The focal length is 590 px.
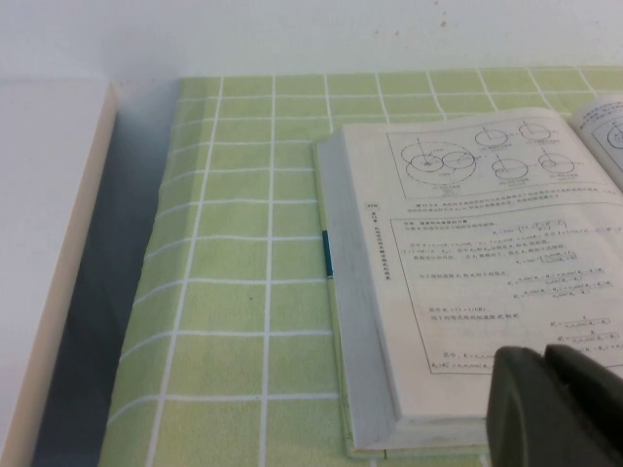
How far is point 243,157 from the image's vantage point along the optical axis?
449 millimetres

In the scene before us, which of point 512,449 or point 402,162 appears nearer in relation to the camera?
point 512,449

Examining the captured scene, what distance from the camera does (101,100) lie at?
0.53m

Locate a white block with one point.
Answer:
(49,243)

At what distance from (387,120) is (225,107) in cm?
14.1

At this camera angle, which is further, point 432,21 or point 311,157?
point 432,21

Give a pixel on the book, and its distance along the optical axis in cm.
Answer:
[360,322], 30.4 cm

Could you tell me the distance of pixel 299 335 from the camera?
31.2 cm

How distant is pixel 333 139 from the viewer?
44.8cm

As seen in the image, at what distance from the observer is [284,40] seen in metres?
0.54

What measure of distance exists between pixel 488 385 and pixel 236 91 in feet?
1.21

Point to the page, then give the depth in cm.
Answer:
[486,233], 34.4 cm

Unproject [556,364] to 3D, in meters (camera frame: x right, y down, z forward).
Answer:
(0.042, 0.021, 0.100)

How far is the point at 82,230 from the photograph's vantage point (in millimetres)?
401

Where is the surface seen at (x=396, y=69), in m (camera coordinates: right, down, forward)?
(0.087, -0.168, 0.573)

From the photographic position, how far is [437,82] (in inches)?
21.77

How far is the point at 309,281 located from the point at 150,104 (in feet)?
1.04

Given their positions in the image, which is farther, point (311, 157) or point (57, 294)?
point (311, 157)

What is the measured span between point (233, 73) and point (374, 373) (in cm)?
37.4

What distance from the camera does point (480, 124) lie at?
0.45 meters
